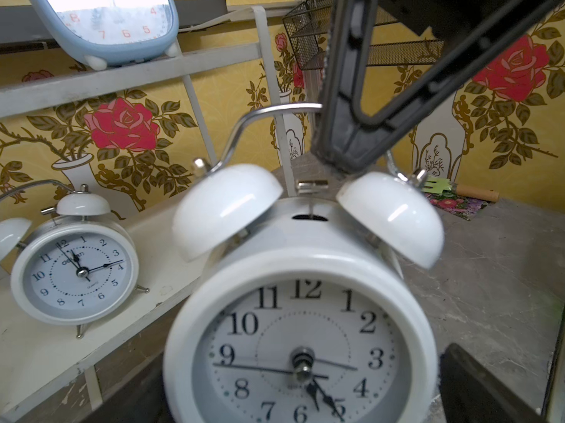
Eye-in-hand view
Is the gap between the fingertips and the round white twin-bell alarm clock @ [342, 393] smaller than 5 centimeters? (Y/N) Y
